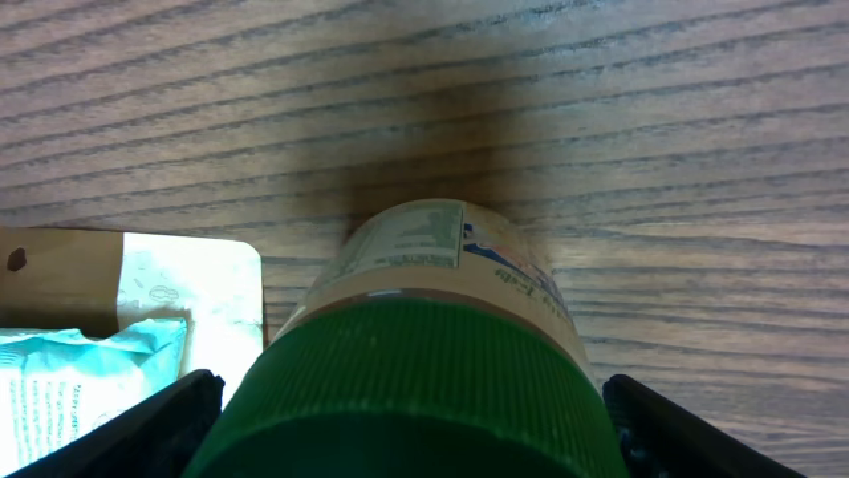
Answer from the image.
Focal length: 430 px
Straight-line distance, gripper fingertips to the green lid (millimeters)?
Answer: 42mm.
